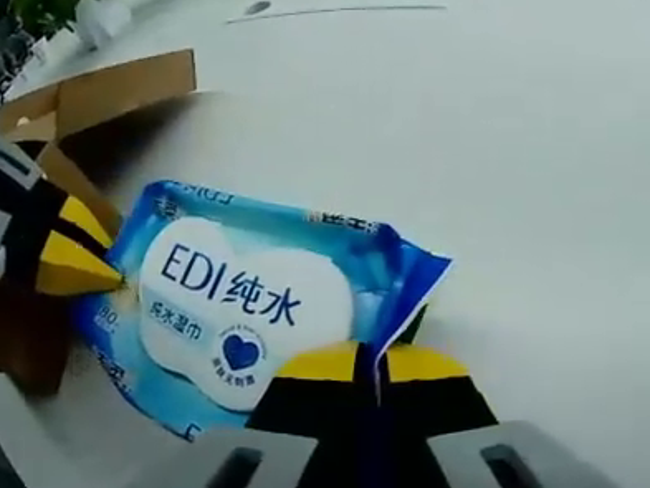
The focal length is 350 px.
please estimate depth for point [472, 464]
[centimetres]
5 centimetres

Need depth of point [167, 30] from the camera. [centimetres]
45 centimetres

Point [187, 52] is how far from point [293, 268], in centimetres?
24 centimetres

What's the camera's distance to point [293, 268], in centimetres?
14 centimetres

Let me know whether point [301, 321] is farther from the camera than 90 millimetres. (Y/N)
Y

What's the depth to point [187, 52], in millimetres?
259 millimetres

